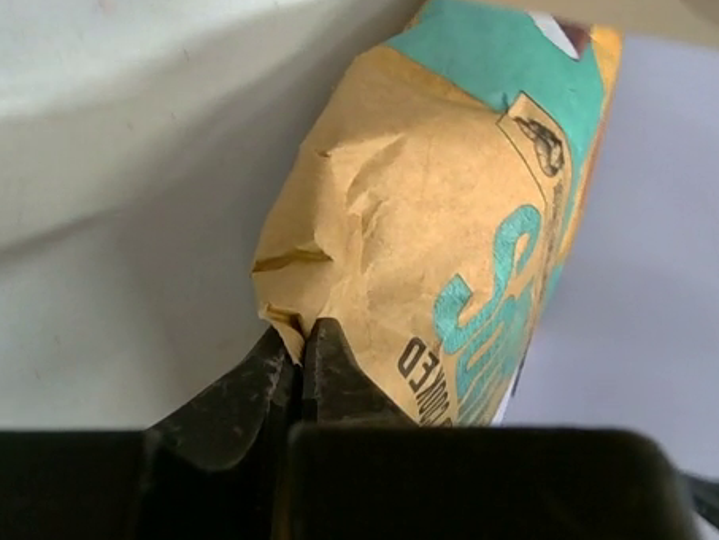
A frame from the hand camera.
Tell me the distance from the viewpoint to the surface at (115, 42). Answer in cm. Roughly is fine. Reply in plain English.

From the viewpoint of this photo, the surface at (115, 42) is 15 cm away.

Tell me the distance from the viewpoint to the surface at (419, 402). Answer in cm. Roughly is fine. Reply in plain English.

From the viewpoint of this photo, the surface at (419, 402) is 18 cm away.

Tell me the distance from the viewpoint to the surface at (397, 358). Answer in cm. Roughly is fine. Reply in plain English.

From the viewpoint of this photo, the surface at (397, 358) is 17 cm away.

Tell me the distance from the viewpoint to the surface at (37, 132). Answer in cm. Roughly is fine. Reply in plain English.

From the viewpoint of this photo, the surface at (37, 132) is 14 cm away.

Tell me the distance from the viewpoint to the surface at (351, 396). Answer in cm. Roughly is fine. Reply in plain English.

From the viewpoint of this photo, the surface at (351, 396) is 9 cm away.

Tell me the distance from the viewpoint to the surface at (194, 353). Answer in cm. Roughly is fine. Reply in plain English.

From the viewpoint of this photo, the surface at (194, 353) is 22 cm away.

